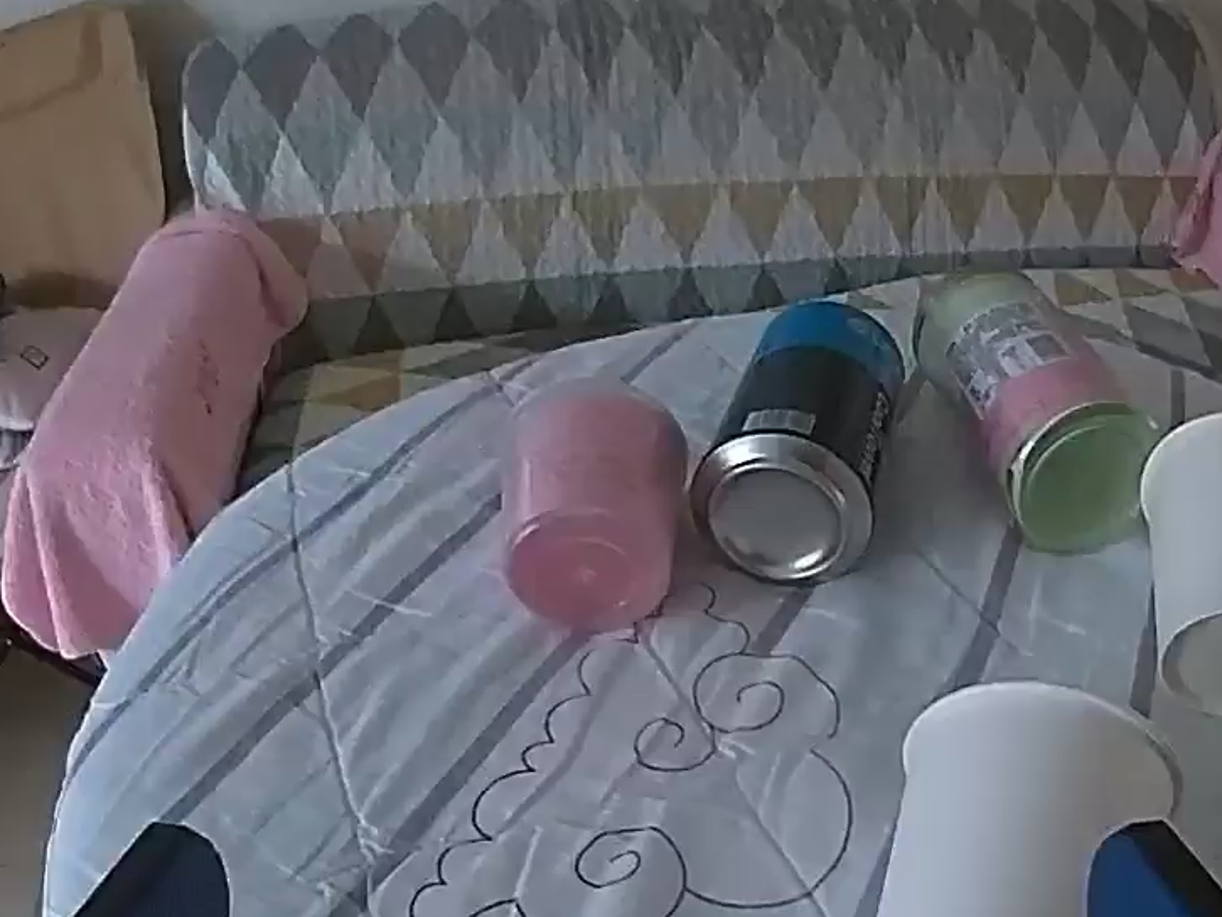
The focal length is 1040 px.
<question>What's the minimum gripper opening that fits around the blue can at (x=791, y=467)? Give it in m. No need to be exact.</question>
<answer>About 0.06 metres</answer>
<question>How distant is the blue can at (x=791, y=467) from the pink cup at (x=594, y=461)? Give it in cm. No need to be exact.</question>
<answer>About 6 centimetres</answer>
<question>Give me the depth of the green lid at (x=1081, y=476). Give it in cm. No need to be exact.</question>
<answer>About 35 centimetres</answer>
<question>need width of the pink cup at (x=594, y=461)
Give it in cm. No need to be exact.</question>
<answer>About 6 centimetres</answer>
